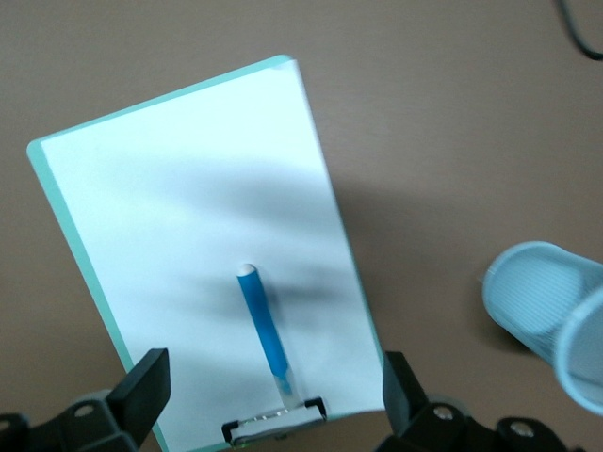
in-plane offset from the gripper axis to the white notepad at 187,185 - Left by 8.2cm, up by 7.8cm
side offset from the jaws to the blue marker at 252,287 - Left by 3.0cm
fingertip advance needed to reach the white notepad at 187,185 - 14.0cm
